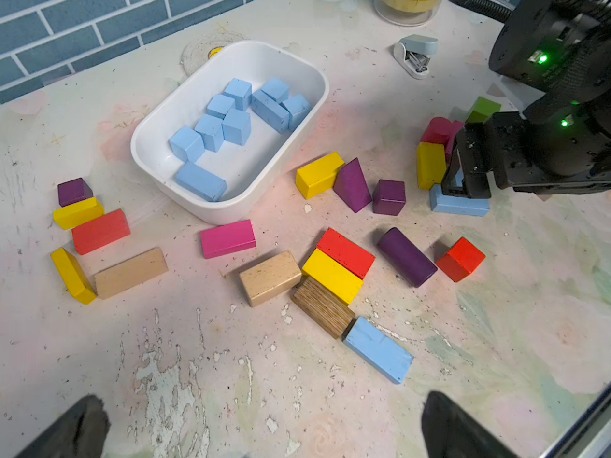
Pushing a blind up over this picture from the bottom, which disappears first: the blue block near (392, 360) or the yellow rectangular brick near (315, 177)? the blue block
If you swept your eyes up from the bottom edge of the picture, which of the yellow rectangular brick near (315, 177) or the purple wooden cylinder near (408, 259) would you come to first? the purple wooden cylinder
